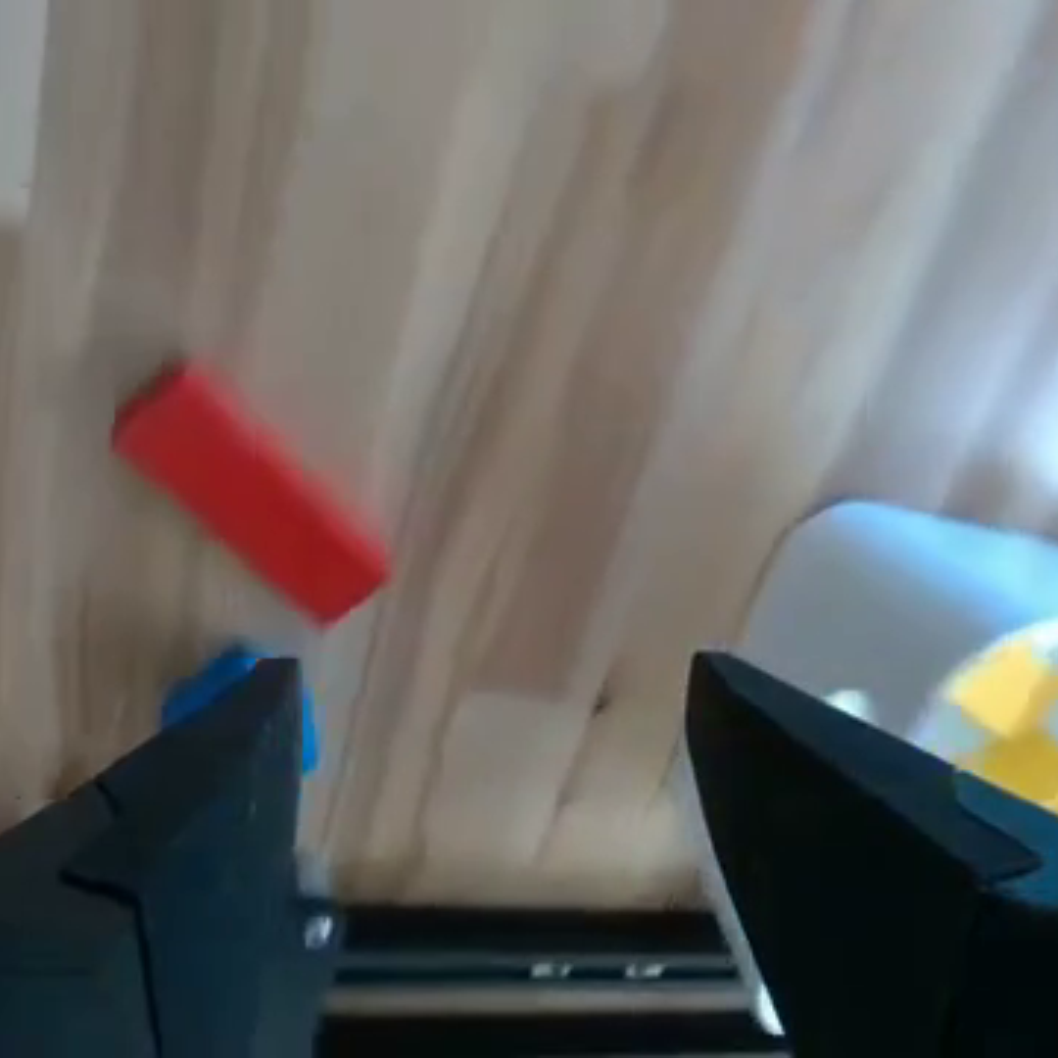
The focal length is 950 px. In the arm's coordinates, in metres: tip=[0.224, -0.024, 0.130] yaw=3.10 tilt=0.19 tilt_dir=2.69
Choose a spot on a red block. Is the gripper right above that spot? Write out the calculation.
Red block: at (192, 439)
Going straight down, the gripper lands at: (353, 362)
Offset right in the image ≈ -0.041 m
Offset up in the image ≈ -0.013 m
Image right, in the arm's axes = (cos(yaw), sin(yaw)) = (cos(3.10), sin(3.10)) = (-0.999, 0.042)
Image up, in the arm's axes = (-sin(yaw), cos(yaw)) = (-0.042, -0.999)
Move = offset right × image right + offset up × image up = -0.041 × (-0.999, 0.042) + (-0.013) × (-0.042, -0.999) = (0.042, 0.011) m
Goal = tip + move = (0.224, -0.024) + (0.042, 0.011) = (0.266, -0.013) m
Distance to move = √(0.042² + 0.011²) = 0.043 m
Lined up (within 0.02 m)? 0.043 ≥ 0.02, so no
